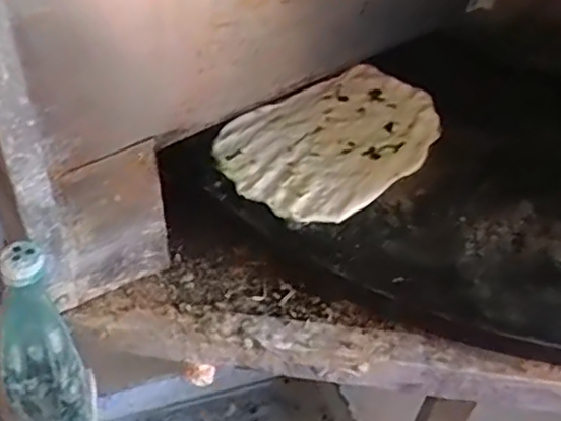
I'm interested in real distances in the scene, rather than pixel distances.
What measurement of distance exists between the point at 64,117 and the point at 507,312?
1.346ft

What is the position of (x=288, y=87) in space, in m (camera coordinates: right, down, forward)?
(0.007, -0.113, 0.613)

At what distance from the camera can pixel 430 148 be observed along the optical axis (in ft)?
2.358

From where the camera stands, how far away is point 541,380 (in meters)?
0.640

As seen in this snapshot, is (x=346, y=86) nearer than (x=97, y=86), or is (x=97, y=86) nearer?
(x=97, y=86)

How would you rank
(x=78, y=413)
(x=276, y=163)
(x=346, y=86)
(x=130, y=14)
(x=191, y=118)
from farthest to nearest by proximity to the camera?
(x=346, y=86), (x=276, y=163), (x=78, y=413), (x=191, y=118), (x=130, y=14)

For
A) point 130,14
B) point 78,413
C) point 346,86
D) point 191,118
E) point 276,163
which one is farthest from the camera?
point 346,86

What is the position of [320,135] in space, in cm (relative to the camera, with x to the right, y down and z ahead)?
(4.4, -8.1, 71.9)

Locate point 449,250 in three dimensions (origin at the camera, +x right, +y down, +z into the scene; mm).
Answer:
(164, 39, 644)

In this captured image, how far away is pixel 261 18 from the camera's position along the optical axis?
0.516 m

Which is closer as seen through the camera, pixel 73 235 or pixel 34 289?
pixel 34 289

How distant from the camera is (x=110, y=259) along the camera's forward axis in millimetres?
619

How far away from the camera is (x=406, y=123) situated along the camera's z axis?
74.5 centimetres

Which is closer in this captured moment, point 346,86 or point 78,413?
point 78,413

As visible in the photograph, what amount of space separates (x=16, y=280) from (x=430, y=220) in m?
0.386

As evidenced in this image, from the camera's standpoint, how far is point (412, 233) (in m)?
0.647

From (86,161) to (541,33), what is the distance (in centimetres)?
48.5

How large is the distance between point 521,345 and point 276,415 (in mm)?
494

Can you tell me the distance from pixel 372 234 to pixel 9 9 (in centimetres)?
38.0

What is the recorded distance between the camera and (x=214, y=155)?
2.253 feet

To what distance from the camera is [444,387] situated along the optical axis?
0.660 metres

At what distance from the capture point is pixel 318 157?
0.700 metres

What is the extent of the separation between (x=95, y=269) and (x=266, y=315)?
0.171 m
